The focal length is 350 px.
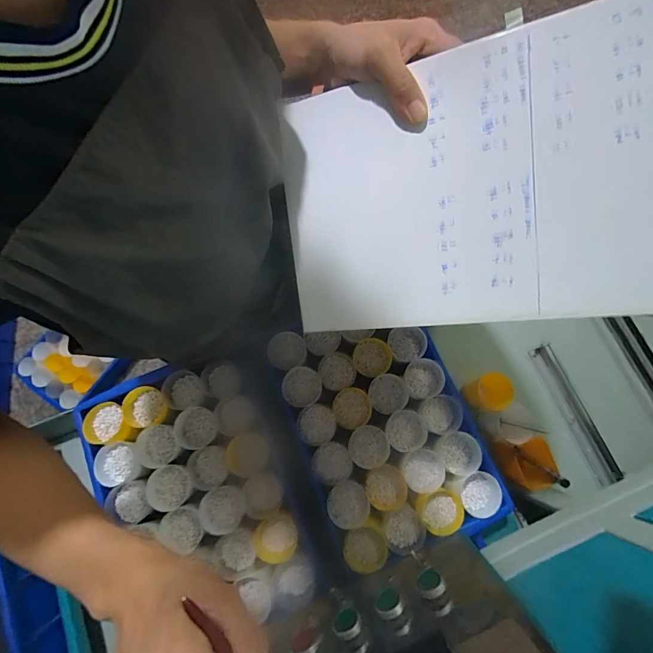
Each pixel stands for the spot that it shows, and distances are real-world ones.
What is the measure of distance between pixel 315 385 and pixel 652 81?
0.50m

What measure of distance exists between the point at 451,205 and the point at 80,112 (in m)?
0.25

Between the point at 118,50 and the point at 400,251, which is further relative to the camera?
the point at 400,251

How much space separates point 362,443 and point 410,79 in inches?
19.30

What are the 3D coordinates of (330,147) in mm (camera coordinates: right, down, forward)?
(3, -159, 313)

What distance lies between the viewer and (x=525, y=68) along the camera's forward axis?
24.4 centimetres

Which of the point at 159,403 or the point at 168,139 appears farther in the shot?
the point at 159,403

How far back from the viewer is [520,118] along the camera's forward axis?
25.1 centimetres

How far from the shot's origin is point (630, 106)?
22.8 cm

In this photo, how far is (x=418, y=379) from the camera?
1.953 feet

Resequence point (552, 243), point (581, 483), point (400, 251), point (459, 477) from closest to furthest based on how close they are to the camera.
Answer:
point (552, 243) → point (400, 251) → point (459, 477) → point (581, 483)

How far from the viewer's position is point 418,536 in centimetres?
52.8

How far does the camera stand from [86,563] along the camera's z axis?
24.8 cm

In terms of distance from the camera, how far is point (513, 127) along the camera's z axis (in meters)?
0.25

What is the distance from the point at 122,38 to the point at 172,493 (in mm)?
569

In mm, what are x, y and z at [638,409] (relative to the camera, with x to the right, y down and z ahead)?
(643, 172, 733)

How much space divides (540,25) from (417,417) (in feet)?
1.62

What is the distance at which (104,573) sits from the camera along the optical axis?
24.5cm

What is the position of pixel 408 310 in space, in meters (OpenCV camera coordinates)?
(0.073, -0.014, 0.313)

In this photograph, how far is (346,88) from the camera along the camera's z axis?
29.5cm

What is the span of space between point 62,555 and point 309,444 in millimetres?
362

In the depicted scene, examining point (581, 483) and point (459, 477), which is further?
point (581, 483)

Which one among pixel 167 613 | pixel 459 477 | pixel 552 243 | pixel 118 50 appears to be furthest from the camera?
pixel 459 477
